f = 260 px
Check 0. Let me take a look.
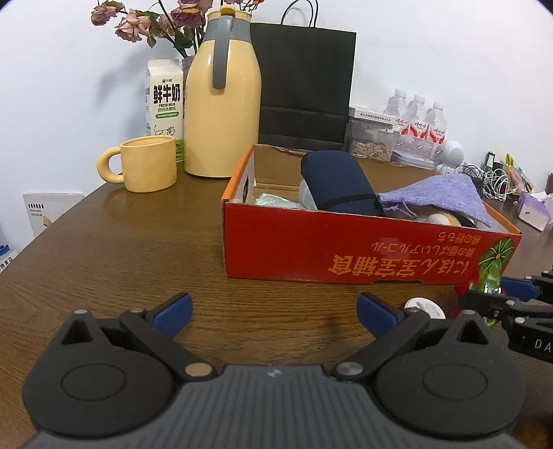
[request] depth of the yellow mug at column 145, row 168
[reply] About 13.7 inches.
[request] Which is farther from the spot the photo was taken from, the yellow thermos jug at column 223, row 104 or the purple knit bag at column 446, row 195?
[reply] The yellow thermos jug.
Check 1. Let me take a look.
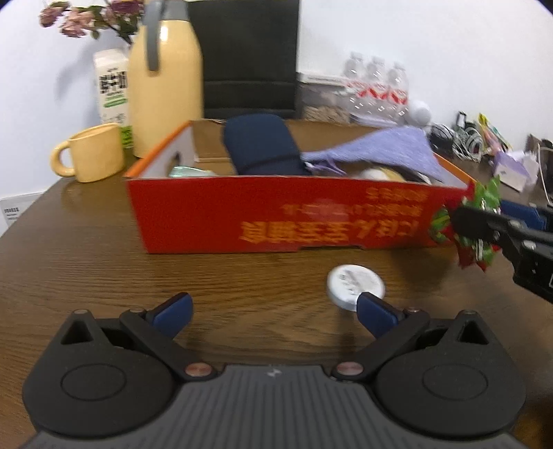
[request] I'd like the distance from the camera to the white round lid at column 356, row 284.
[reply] About 6.8 inches.
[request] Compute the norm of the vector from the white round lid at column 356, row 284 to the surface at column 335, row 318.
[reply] About 1.1 inches.
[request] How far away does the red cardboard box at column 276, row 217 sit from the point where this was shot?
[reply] About 7.4 inches.
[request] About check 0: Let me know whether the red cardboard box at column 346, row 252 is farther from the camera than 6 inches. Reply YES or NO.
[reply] YES.
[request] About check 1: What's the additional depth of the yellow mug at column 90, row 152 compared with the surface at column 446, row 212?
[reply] About 4.2 inches.
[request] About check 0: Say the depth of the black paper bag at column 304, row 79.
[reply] About 18.9 inches.
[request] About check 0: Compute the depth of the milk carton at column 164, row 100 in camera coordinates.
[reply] About 17.4 inches.
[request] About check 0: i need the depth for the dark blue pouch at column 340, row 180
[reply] About 9.7 inches.
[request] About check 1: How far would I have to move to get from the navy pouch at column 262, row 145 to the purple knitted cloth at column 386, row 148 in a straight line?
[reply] About 4.6 inches.
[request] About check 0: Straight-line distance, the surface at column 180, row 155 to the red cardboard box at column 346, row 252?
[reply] About 17.6 inches.
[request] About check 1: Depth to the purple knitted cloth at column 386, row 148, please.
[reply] About 8.4 inches.
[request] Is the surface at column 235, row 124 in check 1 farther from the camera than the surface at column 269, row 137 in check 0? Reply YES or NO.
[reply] NO.
